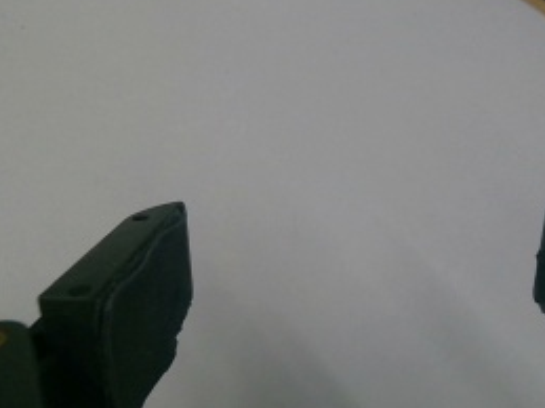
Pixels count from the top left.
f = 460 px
Of the spot at [331, 295] and the spot at [440, 43], the one sitting further away is the spot at [440, 43].
In this photo, of the spot at [386, 70] and the spot at [188, 369], the one closer to the camera is the spot at [188, 369].
The 3D distance between the spot at [402, 303] and the spot at [440, 43] comes to 19.4 cm.
In the depth comparison of the spot at [169, 68] and the spot at [323, 13], the closer one is the spot at [169, 68].
The direct distance between the spot at [331, 295] and the spot at [188, 369] works out to 5.0 cm.
The spot at [402, 303] appears at a camera distance of 15.3 cm.
